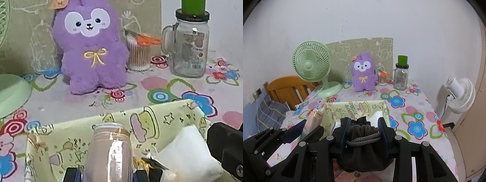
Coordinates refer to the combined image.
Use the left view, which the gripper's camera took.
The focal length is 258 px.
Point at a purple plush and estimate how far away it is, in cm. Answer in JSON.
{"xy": [90, 42], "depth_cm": 48.7}
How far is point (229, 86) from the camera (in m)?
0.502
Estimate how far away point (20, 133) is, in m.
0.430
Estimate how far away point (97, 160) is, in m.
0.115
